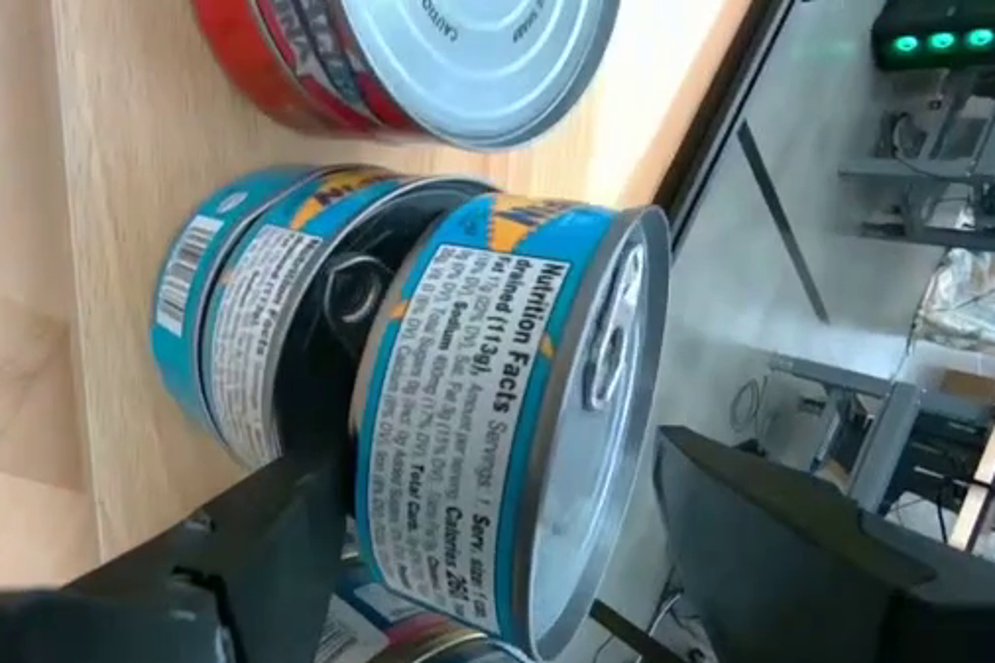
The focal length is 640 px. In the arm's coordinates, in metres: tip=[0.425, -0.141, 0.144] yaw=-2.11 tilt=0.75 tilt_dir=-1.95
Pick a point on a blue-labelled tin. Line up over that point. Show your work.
Blue-labelled tin: at (490, 412)
Going straight down, the gripper lands at: (166, 326)
Gap right in the image ≈ -0.012 m (as if seen from straight overhead; perspective puts the point's pixel right of the landing spot)
Gap up in the image ≈ 0.014 m (as if seen from straight overhead; perspective puts the point's pixel below the landing spot)
Image right, in the arm's axes = (cos(yaw), sin(yaw)) = (cos(-2.11), sin(-2.11)) = (-0.513, -0.858)
Image up, in the arm's axes = (-sin(yaw), cos(yaw)) = (0.858, -0.513)
Move = gap right × image right + gap up × image up = -0.012 × (-0.513, -0.858) + 0.014 × (0.858, -0.513) = (0.018, 0.003) m
Goal = tip + move = (0.425, -0.141) + (0.018, 0.003) = (0.443, -0.138) m
Length of the move = √(0.018² + 0.003²) = 0.018 m
Lined up before moving (within 0.02 m)? 0.018 < 0.02, so yes
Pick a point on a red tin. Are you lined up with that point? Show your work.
Red tin: at (374, 50)
Going straight down, the gripper lands at: (166, 326)
Gap right in the image ≈ 0.004 m
Gap up in the image ≈ 0.070 m
Image right, in the arm's axes = (cos(yaw), sin(yaw)) = (cos(-2.11), sin(-2.11)) = (-0.513, -0.858)
Image up, in the arm's axes = (-sin(yaw), cos(yaw)) = (0.858, -0.513)
Move = gap right × image right + gap up × image up = 0.004 × (-0.513, -0.858) + 0.070 × (0.858, -0.513) = (0.058, -0.039) m
Goal = tip + move = (0.425, -0.141) + (0.058, -0.039) = (0.483, -0.180) m
Length of the move = √(0.058² + (-0.039)²) = 0.070 m
Lined up (within 0.02 m)? 0.070 ≥ 0.02, so no
